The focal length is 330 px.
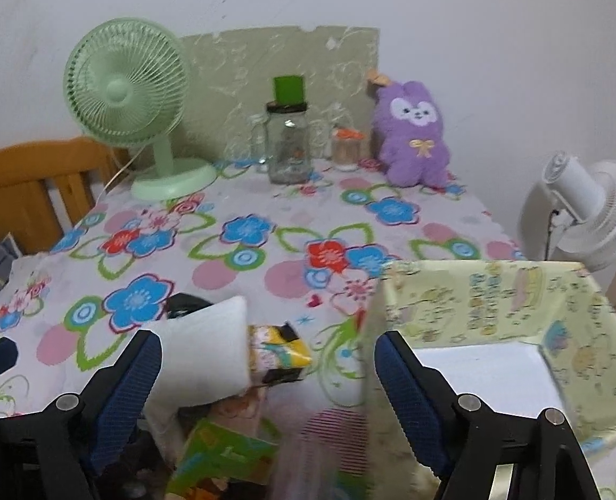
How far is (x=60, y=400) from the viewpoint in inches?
2.41

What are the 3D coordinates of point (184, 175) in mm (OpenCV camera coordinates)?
(-225, -138, 563)

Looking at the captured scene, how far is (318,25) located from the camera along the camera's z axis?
0.527 metres

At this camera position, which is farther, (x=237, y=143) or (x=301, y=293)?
(x=237, y=143)

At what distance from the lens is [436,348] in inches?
10.03

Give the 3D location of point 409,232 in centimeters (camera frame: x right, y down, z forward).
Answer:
(14.1, -2.4, 43.7)

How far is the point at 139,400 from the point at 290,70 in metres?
0.638

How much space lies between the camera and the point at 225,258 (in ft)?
1.274

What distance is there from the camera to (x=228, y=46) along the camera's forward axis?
544 millimetres

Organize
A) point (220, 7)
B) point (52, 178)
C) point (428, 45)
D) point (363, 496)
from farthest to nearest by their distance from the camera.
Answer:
point (52, 178) > point (428, 45) > point (220, 7) > point (363, 496)

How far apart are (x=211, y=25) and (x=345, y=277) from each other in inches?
21.47

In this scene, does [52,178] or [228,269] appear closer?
[228,269]

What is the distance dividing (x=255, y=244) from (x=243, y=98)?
366mm

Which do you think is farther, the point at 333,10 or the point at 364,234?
the point at 333,10

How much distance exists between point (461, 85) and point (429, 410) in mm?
711

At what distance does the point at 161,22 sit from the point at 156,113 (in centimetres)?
27.8

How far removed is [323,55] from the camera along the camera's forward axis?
0.562m

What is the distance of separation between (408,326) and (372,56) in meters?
0.548

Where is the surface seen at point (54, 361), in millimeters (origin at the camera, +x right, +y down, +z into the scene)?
(-249, 114, 241)

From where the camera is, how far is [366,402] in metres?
0.233

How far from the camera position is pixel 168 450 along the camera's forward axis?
172 mm

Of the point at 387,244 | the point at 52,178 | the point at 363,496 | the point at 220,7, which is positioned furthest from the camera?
the point at 52,178

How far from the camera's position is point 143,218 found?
1.563ft
